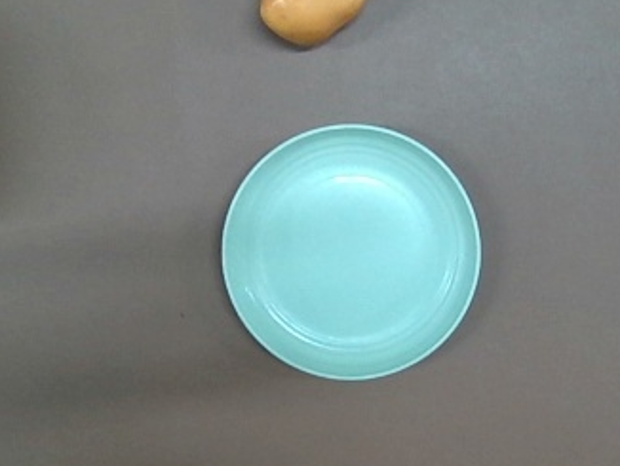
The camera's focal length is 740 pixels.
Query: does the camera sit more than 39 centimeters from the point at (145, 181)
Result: yep
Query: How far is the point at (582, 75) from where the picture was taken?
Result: 54.9 centimeters
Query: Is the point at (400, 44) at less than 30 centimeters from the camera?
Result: nope
